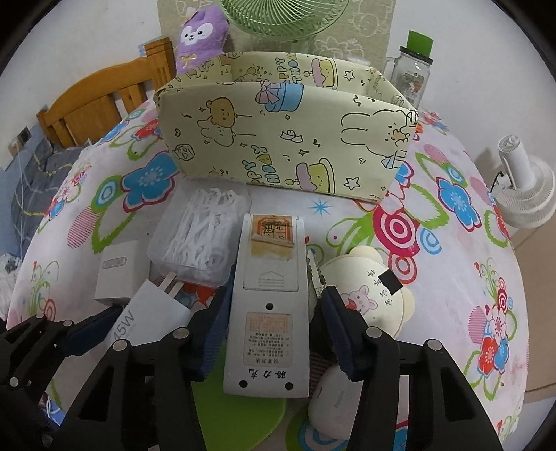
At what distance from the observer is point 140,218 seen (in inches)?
6.92

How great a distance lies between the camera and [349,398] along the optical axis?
0.089 metres

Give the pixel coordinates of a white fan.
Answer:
[524, 187]

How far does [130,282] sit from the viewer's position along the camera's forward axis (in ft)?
0.384

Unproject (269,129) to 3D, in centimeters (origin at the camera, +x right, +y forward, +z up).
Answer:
(-0.5, 13.3, 7.3)

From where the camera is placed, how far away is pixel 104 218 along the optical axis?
17.7cm

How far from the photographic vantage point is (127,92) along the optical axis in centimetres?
44.8

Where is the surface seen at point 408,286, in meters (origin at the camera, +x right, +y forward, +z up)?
(0.104, 0.142, -0.038)

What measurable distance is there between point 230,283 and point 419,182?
23.3 centimetres

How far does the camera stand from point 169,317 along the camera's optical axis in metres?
0.104

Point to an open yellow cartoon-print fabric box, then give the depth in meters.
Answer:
(278, 138), 0.138 meters

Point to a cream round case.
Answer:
[368, 295]

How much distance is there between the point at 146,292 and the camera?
0.362 ft

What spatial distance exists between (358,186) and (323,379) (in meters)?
0.146

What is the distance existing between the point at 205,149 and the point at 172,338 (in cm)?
14.0

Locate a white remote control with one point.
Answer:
(268, 312)

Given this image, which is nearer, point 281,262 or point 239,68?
point 281,262

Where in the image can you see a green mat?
[236, 423]

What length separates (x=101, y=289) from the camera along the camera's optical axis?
112 millimetres

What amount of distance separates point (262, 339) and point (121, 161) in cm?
29.3

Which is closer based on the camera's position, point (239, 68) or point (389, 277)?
point (389, 277)

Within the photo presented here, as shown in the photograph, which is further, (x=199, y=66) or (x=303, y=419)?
(x=199, y=66)

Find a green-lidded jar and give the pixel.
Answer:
(413, 70)
